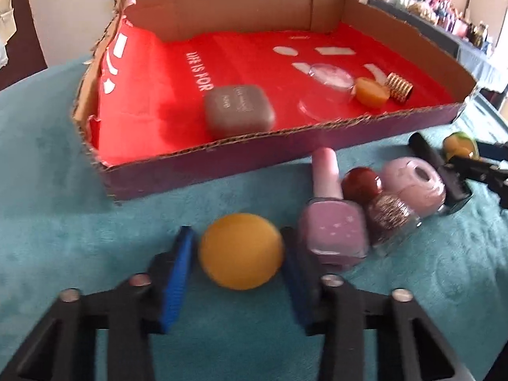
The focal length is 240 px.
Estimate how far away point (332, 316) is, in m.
0.061
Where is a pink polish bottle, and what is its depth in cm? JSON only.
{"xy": [331, 232], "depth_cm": 10.8}
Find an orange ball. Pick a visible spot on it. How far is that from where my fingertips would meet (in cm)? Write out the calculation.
Where the fingertips would meet: at (233, 235), depth ~ 13.1 cm
Orange ball: at (240, 250), depth ~ 9.8 cm
Forward = object depth - fingertip depth = 9.8 - 13.1 = -3.3 cm
Right of the fingertips ~ 0.3 cm
Down from the fingertips ~ -0.2 cm
Distance = sqrt(forward**2 + right**2 + down**2) = sqrt((-3.3)**2 + 0.3**2 + (-0.2)**2) = 3.3 cm
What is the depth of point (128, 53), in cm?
20.8
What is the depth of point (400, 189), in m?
0.123
